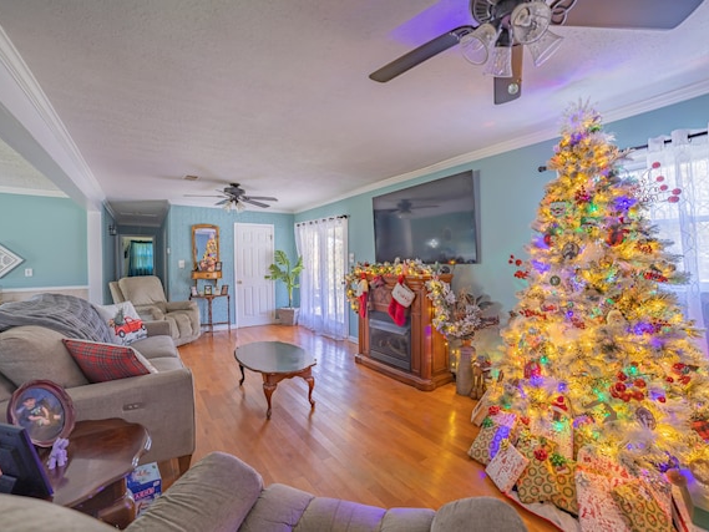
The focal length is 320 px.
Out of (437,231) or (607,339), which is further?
(437,231)

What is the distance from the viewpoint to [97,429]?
1.37 metres

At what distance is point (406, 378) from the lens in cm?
327

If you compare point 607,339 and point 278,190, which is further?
point 278,190

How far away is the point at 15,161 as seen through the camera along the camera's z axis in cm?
375

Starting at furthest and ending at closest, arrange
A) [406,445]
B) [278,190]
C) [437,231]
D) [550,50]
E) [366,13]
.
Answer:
[278,190], [437,231], [406,445], [366,13], [550,50]

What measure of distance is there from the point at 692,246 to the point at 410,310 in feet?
7.15

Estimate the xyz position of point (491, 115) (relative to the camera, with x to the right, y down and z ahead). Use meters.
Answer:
(1.02, -1.12, 2.33)

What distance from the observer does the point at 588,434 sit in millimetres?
1628

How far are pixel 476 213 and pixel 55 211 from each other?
19.9 feet

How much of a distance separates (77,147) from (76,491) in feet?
10.2

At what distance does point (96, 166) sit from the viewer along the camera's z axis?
3586 mm

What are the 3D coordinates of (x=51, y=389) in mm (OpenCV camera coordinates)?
(-1077, 441, 1212)

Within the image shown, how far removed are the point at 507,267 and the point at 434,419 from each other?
58.9 inches

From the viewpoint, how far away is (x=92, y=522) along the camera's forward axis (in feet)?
1.12

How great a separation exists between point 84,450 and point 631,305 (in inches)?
96.8

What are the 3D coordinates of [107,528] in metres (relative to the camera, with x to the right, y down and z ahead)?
(-0.26, 0.27, 0.35)

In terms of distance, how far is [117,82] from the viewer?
194 centimetres

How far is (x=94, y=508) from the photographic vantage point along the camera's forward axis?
3.84 ft

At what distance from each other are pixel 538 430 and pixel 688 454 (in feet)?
2.06

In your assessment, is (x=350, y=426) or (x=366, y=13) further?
(x=350, y=426)

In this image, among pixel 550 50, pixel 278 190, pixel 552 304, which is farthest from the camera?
pixel 278 190

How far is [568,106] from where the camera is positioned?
217 centimetres
